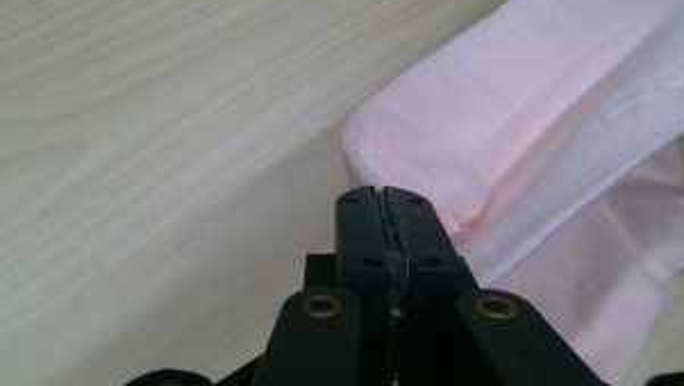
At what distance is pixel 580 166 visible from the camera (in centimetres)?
11.6

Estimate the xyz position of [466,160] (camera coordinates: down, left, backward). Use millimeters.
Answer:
(-8, -30, -118)

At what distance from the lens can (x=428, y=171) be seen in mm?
114

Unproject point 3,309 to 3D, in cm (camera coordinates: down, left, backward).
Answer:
(4.1, 11.9, -17.0)

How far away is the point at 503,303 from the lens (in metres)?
0.073

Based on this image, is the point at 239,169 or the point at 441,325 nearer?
the point at 441,325

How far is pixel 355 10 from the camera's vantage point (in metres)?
0.251

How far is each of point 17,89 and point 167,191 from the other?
7.9 centimetres

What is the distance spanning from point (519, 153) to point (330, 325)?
77 millimetres

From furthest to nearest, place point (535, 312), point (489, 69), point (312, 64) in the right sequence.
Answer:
point (312, 64)
point (489, 69)
point (535, 312)

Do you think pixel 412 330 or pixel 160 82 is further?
pixel 160 82

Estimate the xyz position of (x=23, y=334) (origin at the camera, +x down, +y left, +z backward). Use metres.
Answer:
(0.049, 0.111, -0.168)

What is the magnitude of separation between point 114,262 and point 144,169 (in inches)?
1.55

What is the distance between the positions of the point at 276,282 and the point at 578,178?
115 mm

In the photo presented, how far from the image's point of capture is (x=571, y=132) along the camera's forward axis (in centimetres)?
12.5

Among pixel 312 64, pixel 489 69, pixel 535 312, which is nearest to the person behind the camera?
pixel 535 312

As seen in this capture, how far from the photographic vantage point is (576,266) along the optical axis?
0.678 ft

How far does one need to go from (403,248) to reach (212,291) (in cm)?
12.0

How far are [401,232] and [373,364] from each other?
23mm

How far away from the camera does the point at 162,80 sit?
0.217 metres

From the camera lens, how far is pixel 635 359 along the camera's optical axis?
19.5 cm

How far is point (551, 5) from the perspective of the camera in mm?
151

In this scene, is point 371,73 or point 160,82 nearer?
point 160,82
